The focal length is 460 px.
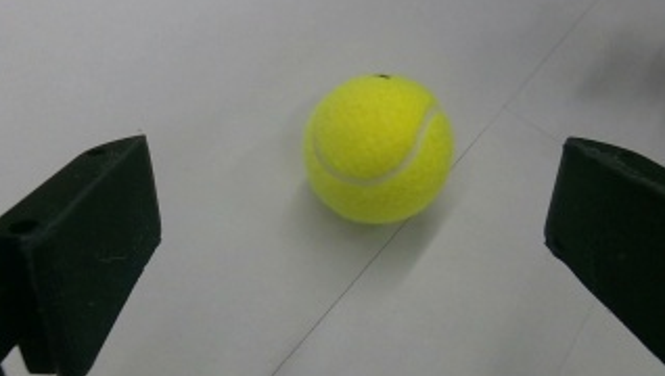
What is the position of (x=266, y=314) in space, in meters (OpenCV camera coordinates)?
(-0.028, 0.054, 0.193)

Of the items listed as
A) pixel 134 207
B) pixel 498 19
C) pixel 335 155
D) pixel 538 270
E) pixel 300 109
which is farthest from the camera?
pixel 498 19

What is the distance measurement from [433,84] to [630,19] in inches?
7.25

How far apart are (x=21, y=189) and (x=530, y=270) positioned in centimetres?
24.6

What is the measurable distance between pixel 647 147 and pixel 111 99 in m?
0.311

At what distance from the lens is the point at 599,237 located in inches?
3.25

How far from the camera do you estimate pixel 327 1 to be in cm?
31.2

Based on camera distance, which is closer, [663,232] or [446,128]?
[663,232]

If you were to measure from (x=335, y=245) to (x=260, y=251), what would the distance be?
3.5cm

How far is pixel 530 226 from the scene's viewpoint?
0.234 metres

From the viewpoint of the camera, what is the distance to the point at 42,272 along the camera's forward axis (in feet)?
0.207

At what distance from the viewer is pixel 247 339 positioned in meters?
0.187

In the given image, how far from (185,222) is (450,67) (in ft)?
0.620

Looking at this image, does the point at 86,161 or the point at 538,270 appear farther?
the point at 538,270

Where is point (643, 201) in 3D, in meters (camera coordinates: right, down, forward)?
(0.050, 0.002, 0.073)

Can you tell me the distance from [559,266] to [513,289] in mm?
30

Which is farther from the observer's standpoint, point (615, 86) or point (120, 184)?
point (615, 86)

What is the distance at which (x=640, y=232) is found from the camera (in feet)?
0.242

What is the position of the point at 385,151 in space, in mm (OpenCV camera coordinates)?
(20, -14, 174)

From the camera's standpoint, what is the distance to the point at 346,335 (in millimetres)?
193

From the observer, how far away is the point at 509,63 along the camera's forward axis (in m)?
0.301

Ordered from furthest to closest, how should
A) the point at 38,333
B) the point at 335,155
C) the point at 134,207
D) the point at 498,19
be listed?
the point at 498,19 > the point at 335,155 > the point at 134,207 > the point at 38,333

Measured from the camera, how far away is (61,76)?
250 mm
